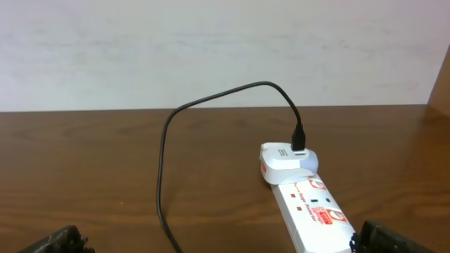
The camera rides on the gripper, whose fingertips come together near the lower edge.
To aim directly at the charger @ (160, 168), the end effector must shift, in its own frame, down.
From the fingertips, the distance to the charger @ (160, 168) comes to 28.7 centimetres.
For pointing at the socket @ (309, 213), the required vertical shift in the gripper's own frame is down.
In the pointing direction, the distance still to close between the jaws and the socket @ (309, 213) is 17.1 centimetres.
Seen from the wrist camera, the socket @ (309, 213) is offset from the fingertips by 10.3 centimetres right.
